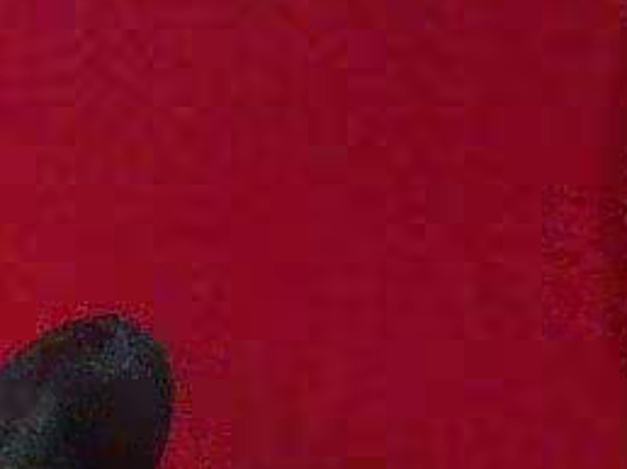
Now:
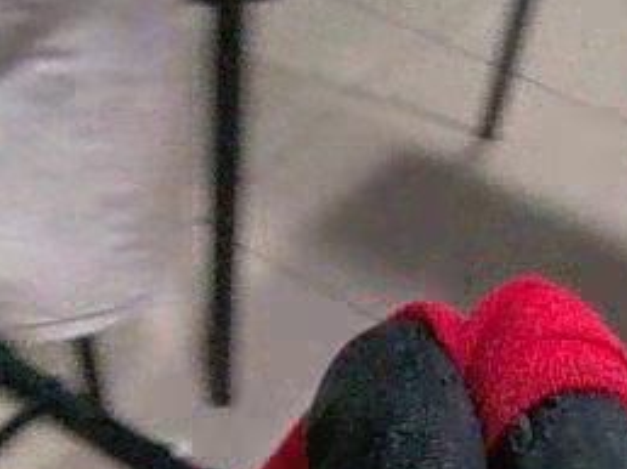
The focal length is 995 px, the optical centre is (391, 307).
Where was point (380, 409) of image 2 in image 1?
on the gripper
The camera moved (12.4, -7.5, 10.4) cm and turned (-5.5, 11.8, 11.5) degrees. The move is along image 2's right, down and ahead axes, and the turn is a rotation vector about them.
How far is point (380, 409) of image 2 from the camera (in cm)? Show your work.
In image 1: it moves with the camera, so can't triangulate
Depth by eye ~ 7.3 cm
